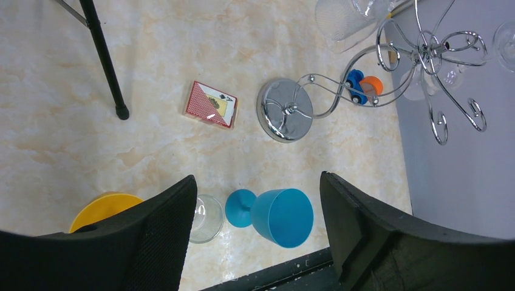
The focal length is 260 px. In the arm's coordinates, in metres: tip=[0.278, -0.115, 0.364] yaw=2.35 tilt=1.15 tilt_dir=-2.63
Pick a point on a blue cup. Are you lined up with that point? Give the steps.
Blue cup: pixel (277, 212)
Where the gripper would land, going straight down: (157, 192)
Error right in the image: about 0.164 m
Error up in the image: about -0.032 m
Image right, in the arm's axes = (cos(yaw), sin(yaw)) = (cos(2.35), sin(2.35)) = (-0.703, 0.711)
Image up, in the arm's axes = (-sin(yaw), cos(yaw)) = (-0.711, -0.703)
Move = error right * image right + error up * image up = 0.164 * (-0.703, 0.711) + (-0.032) * (-0.711, -0.703) = (-0.093, 0.139) m
Goal = tip + move = (0.278, -0.115) + (-0.093, 0.139) = (0.185, 0.024) m
Distance to move = sqrt((-0.093)^2 + 0.139^2) = 0.167 m
Lined up (within 0.02 m)? 0.167 >= 0.02, so no
